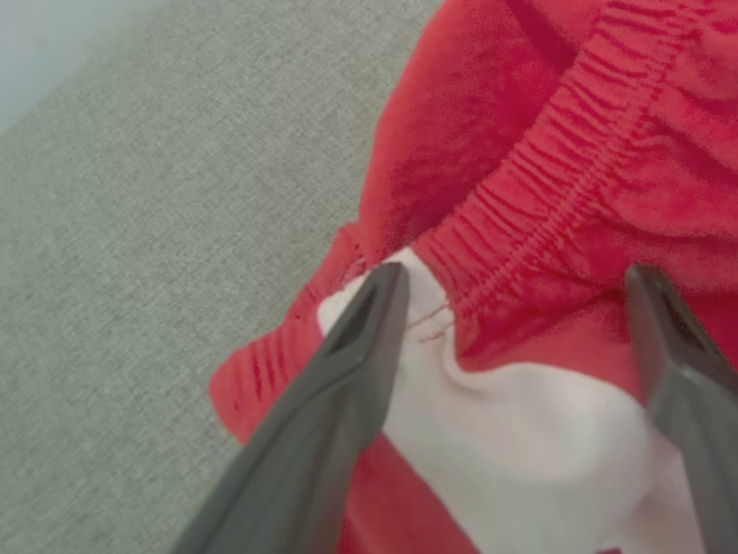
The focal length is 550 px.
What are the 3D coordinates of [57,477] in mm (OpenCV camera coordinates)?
(-75, 49, 151)

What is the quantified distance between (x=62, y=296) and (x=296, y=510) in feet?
0.435

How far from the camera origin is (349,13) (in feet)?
0.611

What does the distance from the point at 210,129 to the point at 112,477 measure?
0.337ft

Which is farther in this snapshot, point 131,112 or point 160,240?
point 131,112

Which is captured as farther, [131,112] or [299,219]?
[131,112]

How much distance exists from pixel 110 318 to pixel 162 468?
46 millimetres

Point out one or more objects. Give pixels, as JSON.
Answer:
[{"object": "white panel", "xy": [508, 441]}]

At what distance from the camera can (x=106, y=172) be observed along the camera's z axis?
19.0cm

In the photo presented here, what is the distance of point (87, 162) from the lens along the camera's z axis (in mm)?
195

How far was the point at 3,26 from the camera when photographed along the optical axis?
0.358m

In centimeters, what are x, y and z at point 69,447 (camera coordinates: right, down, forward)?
(-7.3, 4.2, 15.3)

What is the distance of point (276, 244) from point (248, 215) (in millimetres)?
14

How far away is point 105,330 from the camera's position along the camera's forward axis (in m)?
0.163

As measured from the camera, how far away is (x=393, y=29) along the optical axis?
177mm

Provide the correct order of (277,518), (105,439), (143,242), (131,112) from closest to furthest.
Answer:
(277,518) < (105,439) < (143,242) < (131,112)

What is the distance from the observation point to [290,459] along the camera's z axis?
0.071 meters

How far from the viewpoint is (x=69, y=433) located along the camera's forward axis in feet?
0.507
